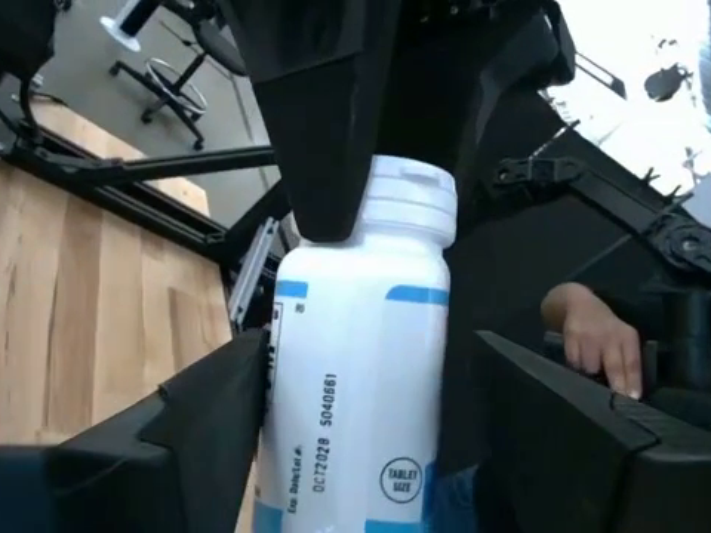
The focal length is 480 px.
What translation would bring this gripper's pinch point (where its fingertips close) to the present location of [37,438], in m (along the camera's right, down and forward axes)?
(-0.246, 0.111, 0.238)

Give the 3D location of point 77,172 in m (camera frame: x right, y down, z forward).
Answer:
(-0.321, -0.109, 0.537)

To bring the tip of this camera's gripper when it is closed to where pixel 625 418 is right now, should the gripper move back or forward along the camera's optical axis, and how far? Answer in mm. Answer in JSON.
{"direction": "back", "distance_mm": 42}

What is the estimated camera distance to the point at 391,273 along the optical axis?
0.318ft

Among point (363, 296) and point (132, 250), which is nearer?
point (363, 296)

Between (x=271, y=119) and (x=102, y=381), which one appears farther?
(x=102, y=381)

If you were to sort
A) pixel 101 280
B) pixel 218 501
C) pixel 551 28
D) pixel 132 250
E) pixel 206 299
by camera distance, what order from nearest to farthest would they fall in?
pixel 218 501 < pixel 551 28 < pixel 101 280 < pixel 132 250 < pixel 206 299

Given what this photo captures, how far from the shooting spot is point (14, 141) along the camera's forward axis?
491 millimetres

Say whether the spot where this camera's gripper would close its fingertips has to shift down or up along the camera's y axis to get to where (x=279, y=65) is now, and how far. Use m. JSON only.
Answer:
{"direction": "up", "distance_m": 0.062}

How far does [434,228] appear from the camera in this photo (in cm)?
10.5

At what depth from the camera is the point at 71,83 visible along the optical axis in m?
2.296

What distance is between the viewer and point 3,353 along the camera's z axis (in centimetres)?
36.8

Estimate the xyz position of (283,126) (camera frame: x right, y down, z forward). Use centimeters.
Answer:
(-1.5, -3.0, 10.2)

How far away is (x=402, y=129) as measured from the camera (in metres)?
0.135

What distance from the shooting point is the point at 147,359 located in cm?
48.2

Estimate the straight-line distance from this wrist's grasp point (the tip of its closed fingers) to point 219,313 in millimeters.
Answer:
556

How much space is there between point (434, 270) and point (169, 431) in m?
0.061

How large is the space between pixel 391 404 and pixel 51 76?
8.982ft

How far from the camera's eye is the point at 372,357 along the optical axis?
0.094m

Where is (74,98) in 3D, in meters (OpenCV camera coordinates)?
(-1.351, -0.809, 2.236)

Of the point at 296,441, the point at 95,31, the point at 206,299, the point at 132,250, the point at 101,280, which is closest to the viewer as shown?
the point at 296,441

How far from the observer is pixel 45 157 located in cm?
51.8

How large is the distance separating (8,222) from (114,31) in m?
3.279

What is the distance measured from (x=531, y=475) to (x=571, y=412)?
18 millimetres

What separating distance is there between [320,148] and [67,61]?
292.5 centimetres
